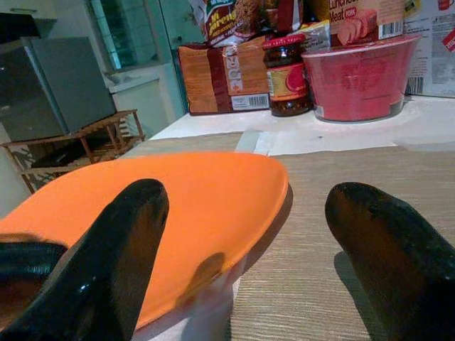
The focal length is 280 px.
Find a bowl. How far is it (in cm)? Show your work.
Position in the image: (357, 82)
Edges: (361, 45), (375, 119)
Size in pixels = √((375 − 361)² + (119 − 45)²) = 75 px
True size ≈ 8.8 cm
Distance from the camera = focal length × true size / size in pixels = 280 × 8.8 / 75 = 32.9 cm
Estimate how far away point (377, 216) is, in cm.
7.4
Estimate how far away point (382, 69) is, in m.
0.312
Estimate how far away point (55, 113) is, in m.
1.340
